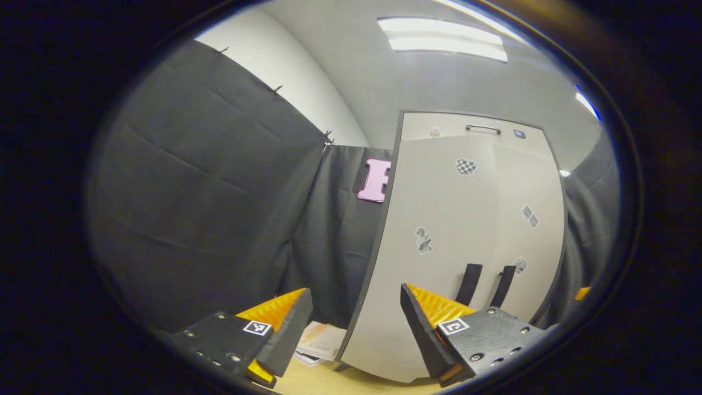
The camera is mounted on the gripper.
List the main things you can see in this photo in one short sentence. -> I can see black curtains, a pale panel with stickers and a handle, a pink letter-shaped object, a ceiling light, some papers and two gripper fingers.
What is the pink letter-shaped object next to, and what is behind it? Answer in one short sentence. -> The pink letter-shaped object is next to the left edge of the pale panel, with a black curtain behind it.
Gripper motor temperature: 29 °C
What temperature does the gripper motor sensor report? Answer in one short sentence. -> The gripper motor temperature is 29 °C.
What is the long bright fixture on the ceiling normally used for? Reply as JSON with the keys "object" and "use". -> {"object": "ceiling light", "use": "lighting the room"}
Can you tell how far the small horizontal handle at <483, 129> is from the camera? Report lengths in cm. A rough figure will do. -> 36 centimetres.
